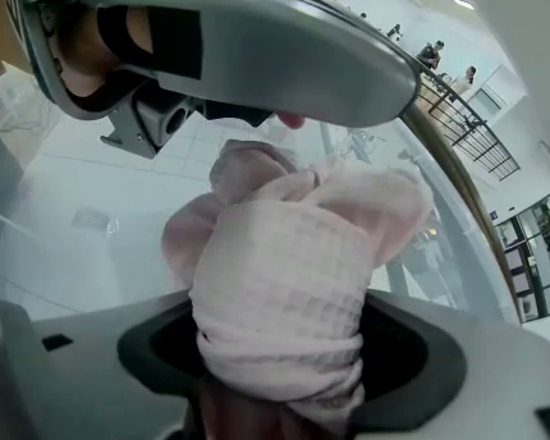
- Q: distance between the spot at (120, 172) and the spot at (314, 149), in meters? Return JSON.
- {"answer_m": 0.508}
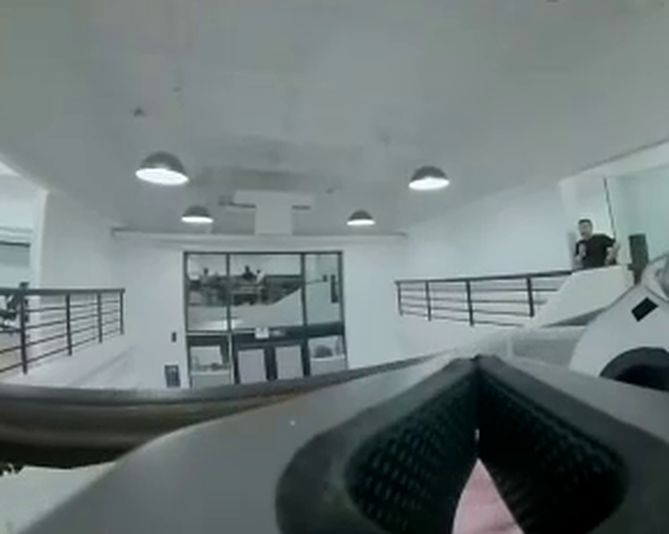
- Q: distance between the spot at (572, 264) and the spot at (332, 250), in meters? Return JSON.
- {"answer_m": 4.774}
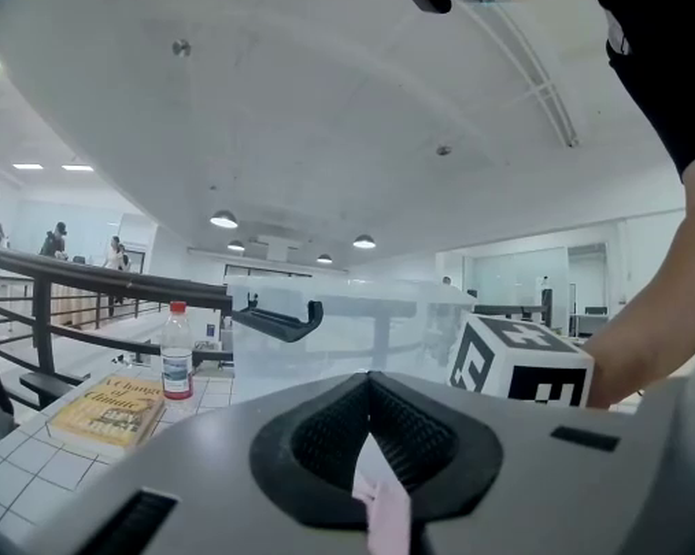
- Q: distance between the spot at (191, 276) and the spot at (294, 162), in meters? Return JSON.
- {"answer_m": 5.578}
